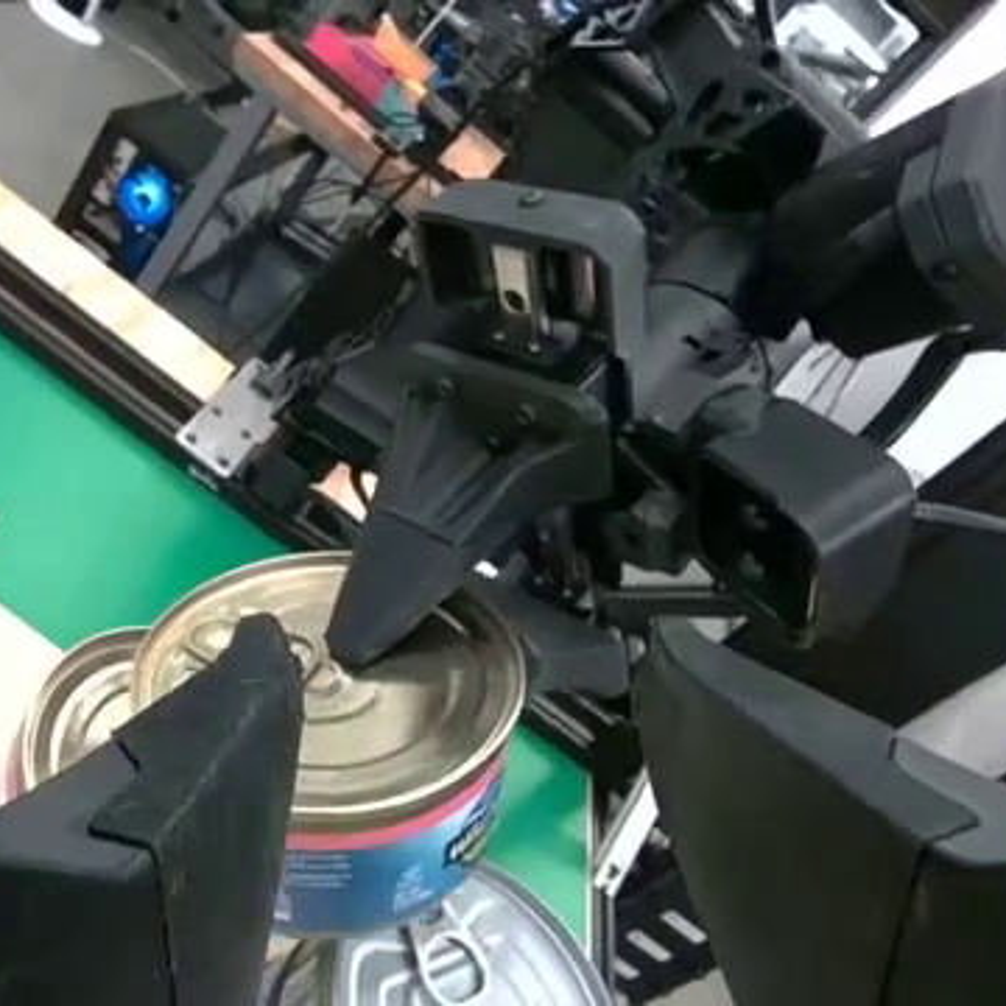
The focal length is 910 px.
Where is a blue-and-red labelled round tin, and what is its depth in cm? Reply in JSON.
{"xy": [414, 716], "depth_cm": 20.4}
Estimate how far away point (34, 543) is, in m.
0.57
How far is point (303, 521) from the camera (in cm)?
72.5
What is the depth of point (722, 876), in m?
0.08
